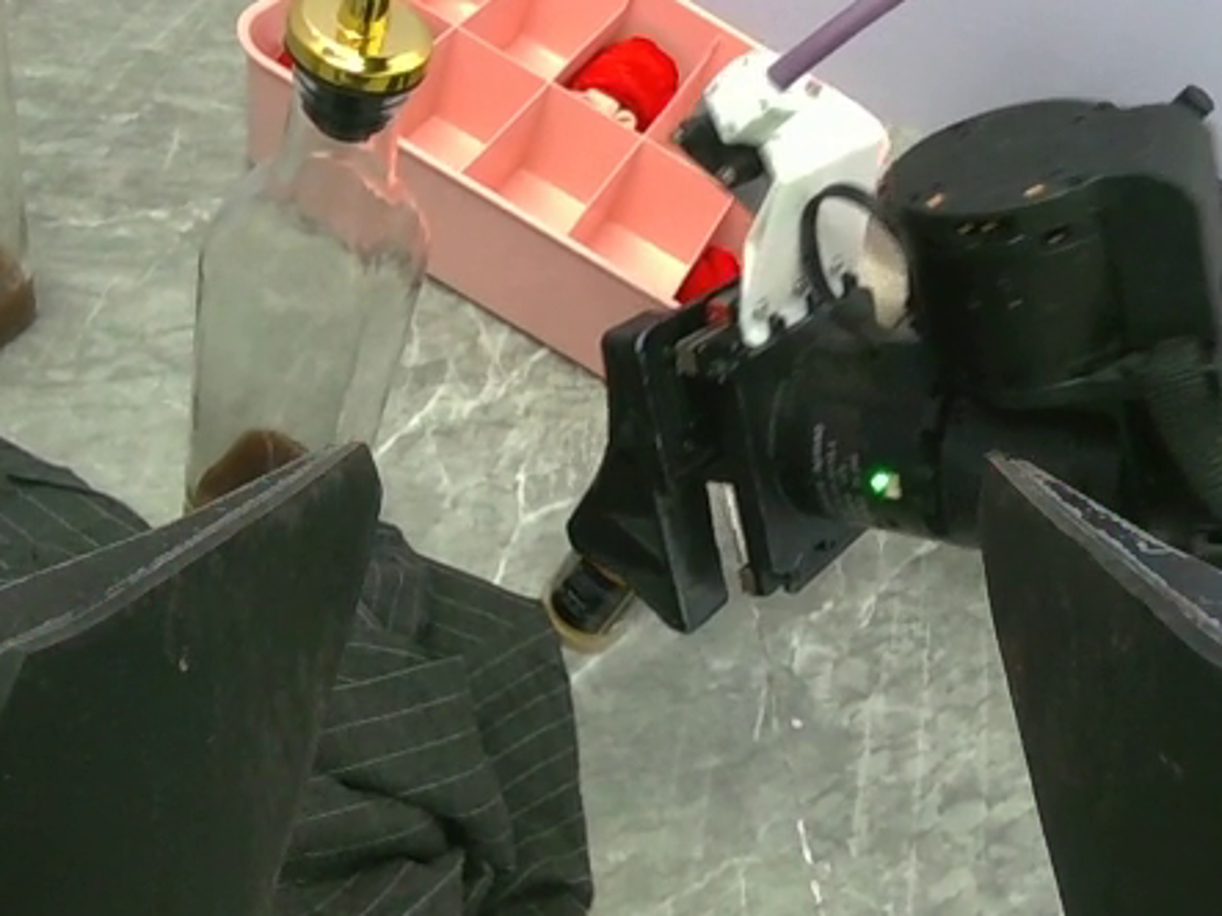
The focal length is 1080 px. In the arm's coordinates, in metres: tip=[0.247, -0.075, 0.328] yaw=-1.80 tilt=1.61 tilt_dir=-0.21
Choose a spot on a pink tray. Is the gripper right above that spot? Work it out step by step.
Pink tray: pixel (566, 266)
Spot straight below the gripper: (389, 894)
Gap right in the image ≈ 0.025 m
Gap up in the image ≈ 0.283 m
Image right, in the arm's axes = (cos(yaw), sin(yaw)) = (cos(-1.80), sin(-1.80)) = (-0.227, -0.974)
Image up, in the arm's axes = (-sin(yaw), cos(yaw)) = (0.974, -0.227)
Move = gap right * image right + gap up * image up = 0.025 * (-0.227, -0.974) + 0.283 * (0.974, -0.227) = (0.270, -0.089) m
Target = tip + move = (0.247, -0.075) + (0.270, -0.089) = (0.517, -0.164) m
Distance to move = sqrt(0.270^2 + (-0.089)^2) = 0.284 m
Lined up (within 0.02 m)? 0.284 >= 0.02, so no
